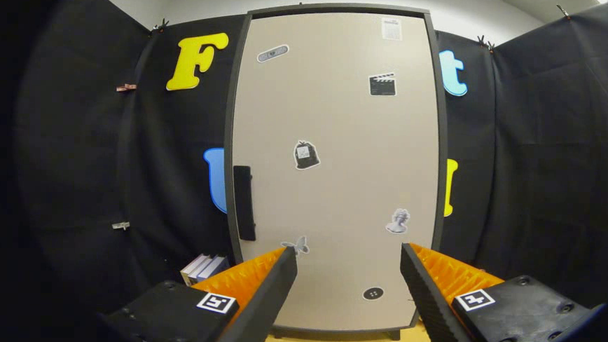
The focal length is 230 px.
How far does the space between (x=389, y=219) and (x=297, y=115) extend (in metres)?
0.271

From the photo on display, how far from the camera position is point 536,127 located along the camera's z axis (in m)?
0.522

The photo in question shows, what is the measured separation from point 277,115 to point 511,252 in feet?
3.770

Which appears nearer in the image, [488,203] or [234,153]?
[234,153]

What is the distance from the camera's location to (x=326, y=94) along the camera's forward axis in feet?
1.236

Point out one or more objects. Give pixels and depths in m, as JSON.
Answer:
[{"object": "handle", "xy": [243, 202], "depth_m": 0.412}, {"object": "shoe cabinet door", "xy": [333, 169], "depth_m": 0.389}]

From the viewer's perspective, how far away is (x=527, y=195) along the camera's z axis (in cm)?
58.6

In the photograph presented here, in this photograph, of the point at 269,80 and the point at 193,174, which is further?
the point at 193,174

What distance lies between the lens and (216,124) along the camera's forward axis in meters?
0.846

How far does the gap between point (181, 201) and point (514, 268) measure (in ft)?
5.042

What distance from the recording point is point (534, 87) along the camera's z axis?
0.479 meters

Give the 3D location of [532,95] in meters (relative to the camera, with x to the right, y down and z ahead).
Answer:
(0.925, -0.328, 0.504)

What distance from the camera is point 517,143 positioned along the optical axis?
2.121 ft

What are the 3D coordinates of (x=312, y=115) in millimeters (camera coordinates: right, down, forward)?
(14, -109, 384)

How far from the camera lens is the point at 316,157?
15.36 inches

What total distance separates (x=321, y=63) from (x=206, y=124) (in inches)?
25.42

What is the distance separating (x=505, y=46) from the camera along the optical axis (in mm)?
575
